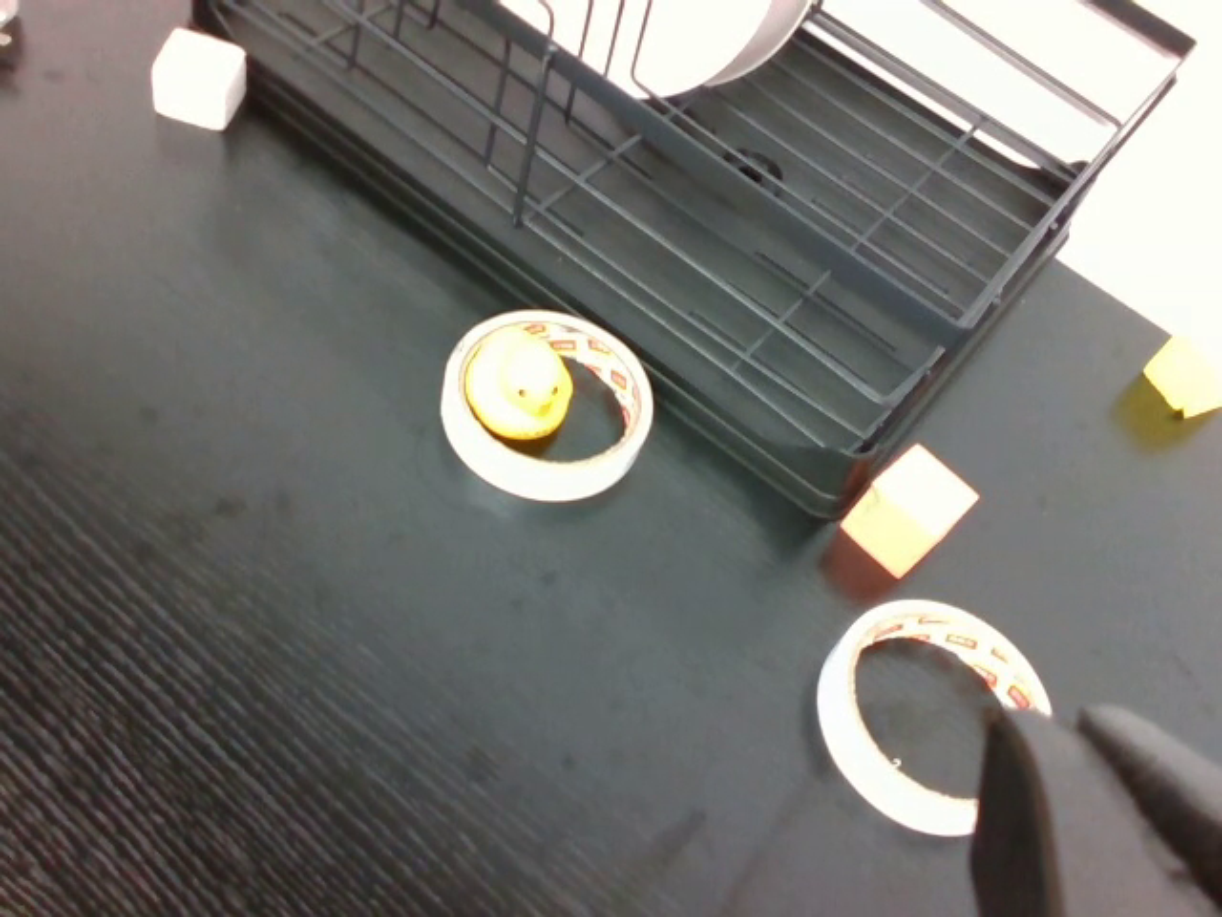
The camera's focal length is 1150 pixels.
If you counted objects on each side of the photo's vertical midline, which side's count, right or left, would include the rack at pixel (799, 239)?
right
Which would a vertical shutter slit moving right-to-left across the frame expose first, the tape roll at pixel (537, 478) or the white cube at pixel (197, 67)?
the tape roll
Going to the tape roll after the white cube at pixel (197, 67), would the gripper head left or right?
right
